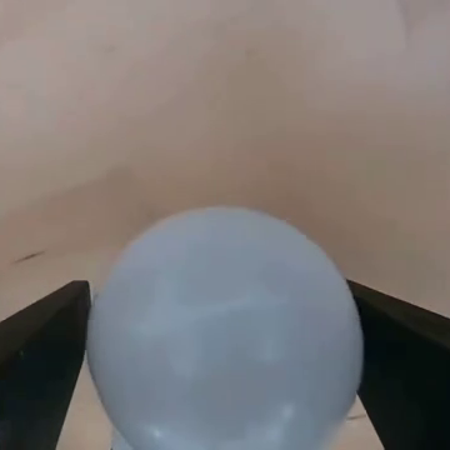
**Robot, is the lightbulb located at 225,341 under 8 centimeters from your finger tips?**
Yes

